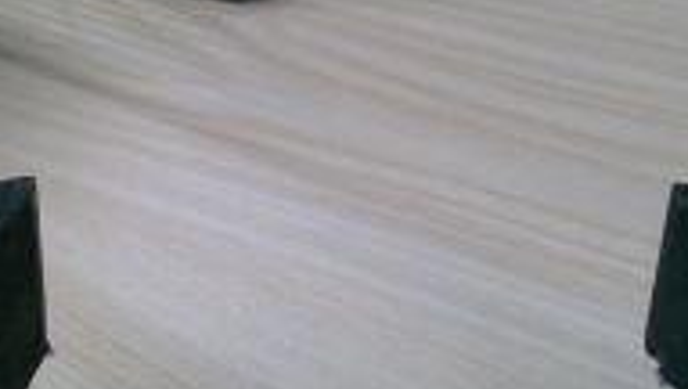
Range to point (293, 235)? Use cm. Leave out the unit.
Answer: 18
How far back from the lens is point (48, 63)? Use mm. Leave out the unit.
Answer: 234
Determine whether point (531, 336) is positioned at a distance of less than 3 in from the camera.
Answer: no
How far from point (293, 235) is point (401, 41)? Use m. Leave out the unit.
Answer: 0.08
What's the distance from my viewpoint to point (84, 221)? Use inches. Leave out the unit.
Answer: 7
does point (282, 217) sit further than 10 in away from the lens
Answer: no
